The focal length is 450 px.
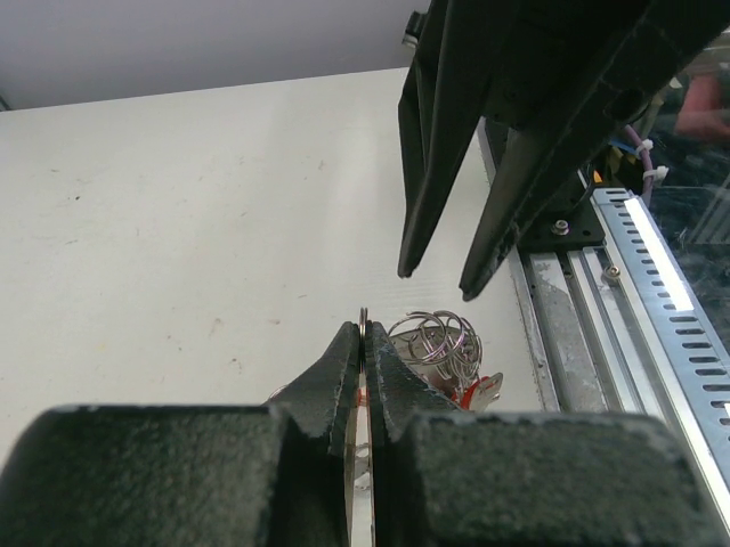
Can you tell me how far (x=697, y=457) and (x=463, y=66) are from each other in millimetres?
267

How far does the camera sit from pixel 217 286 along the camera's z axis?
1.246 ft

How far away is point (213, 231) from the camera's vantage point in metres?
0.42

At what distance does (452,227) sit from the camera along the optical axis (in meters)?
0.39

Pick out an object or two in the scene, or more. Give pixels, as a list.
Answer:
- large silver metal keyring (457,352)

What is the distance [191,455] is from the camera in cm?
3.2

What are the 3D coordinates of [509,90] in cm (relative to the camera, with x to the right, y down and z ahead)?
(5.2, -6.7, 16.0)

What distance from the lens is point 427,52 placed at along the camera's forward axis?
0.525ft

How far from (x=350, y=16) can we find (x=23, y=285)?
499mm

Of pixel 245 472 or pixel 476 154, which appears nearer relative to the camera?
pixel 245 472

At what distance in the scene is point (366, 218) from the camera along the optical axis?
413mm

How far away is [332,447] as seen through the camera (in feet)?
0.15

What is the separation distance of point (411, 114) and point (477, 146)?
0.31m

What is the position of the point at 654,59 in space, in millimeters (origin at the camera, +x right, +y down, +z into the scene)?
(75, -57, 115)

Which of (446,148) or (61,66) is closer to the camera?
(446,148)

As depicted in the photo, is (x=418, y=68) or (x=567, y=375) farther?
(x=567, y=375)

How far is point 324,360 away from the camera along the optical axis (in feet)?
0.35

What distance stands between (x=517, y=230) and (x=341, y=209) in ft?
0.95
